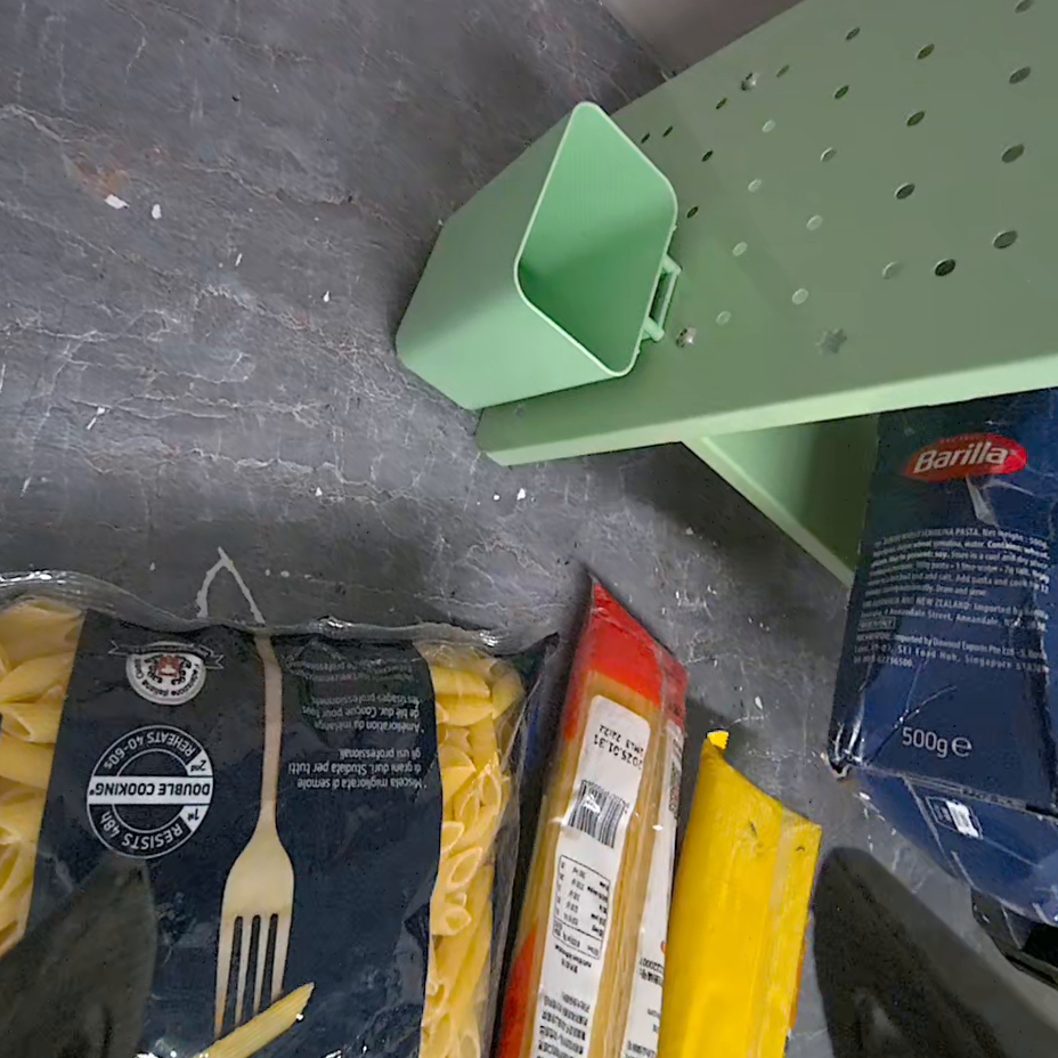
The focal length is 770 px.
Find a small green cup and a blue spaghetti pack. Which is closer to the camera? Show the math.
Small green cup: at (585, 219), depth ≈ 34.3 cm
Blue spaghetti pack: at (1018, 660), depth ≈ 22.3 cm
Depths: 22.3 < 34.3
Closer: blue spaghetti pack
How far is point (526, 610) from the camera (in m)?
0.388
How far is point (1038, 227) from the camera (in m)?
0.206
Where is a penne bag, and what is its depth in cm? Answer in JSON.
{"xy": [303, 765], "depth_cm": 22.3}
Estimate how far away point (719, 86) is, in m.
0.355
